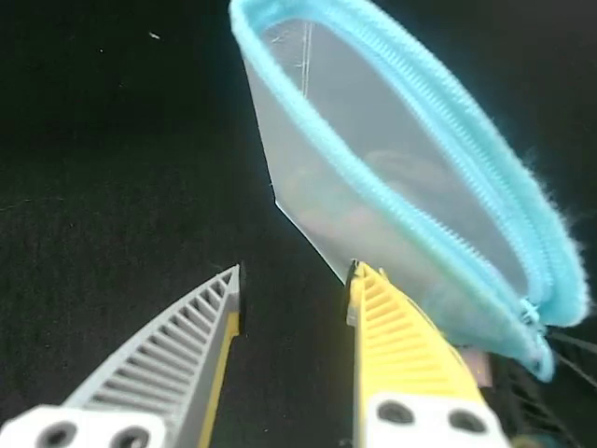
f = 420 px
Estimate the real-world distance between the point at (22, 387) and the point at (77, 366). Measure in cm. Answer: 3.6
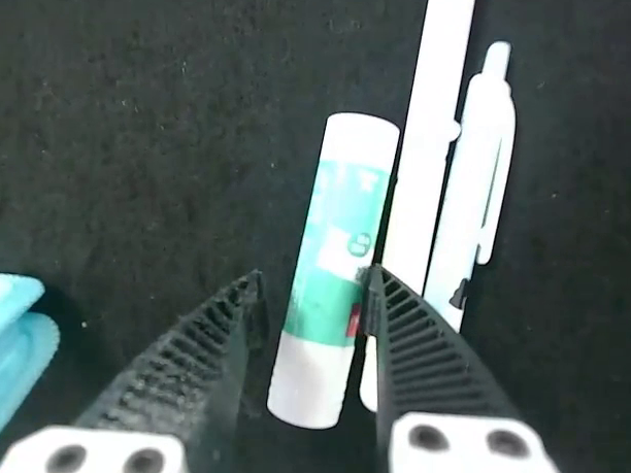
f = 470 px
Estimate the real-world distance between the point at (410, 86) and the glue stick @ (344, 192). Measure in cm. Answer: 4.0
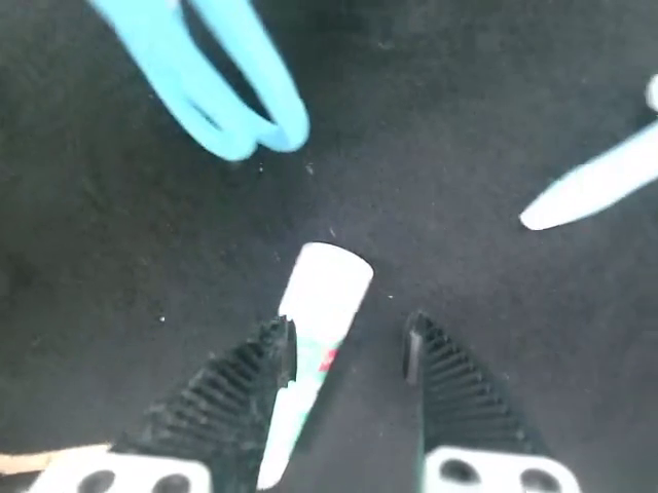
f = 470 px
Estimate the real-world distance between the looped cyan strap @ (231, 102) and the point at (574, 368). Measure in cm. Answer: 14.5
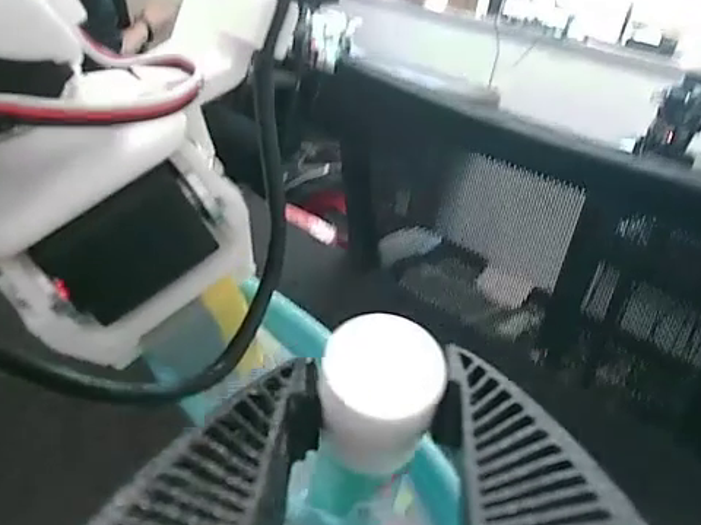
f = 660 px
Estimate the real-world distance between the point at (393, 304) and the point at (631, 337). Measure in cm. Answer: 19.3
